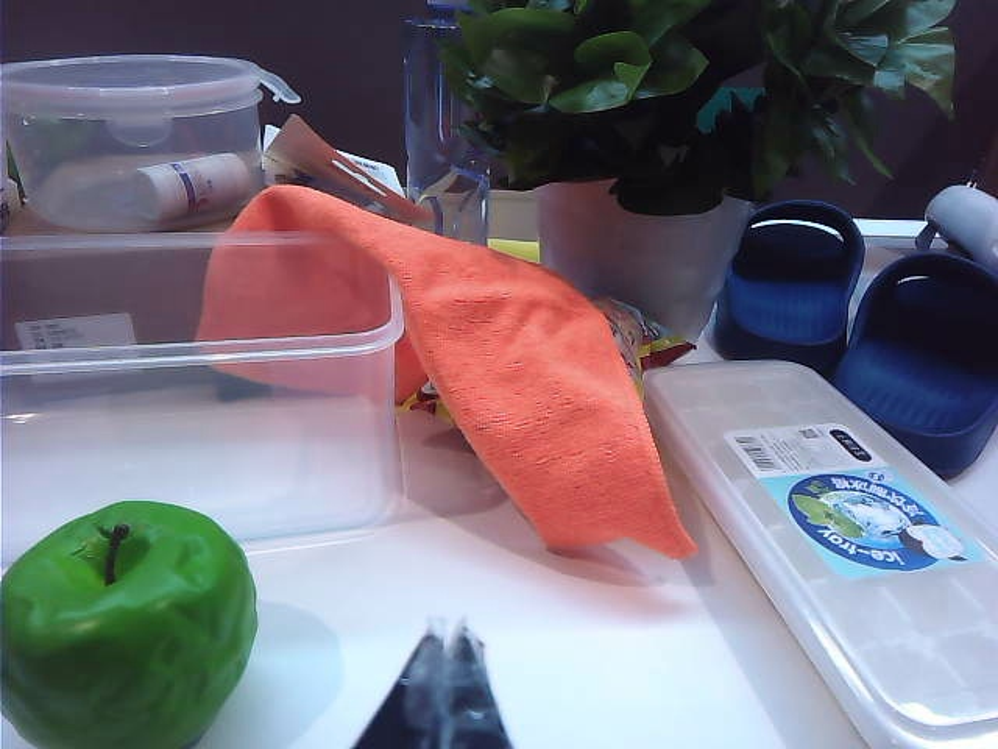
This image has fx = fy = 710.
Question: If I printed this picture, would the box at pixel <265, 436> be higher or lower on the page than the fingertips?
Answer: The box at pixel <265, 436> is higher in the picture.

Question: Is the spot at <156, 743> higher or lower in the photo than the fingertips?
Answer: In the photo, the spot at <156, 743> appears lower than the fingertips.

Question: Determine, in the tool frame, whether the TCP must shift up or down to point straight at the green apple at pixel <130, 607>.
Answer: Shift down.

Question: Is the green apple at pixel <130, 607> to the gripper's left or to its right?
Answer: left

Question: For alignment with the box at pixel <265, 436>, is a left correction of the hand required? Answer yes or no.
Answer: yes

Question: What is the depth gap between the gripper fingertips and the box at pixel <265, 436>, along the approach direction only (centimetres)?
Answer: 18.2cm.

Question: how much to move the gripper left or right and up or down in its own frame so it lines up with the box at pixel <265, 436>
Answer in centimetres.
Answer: Shift 9.9cm left and 10.2cm down.

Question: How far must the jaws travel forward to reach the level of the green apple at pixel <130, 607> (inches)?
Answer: It's 3.1in.

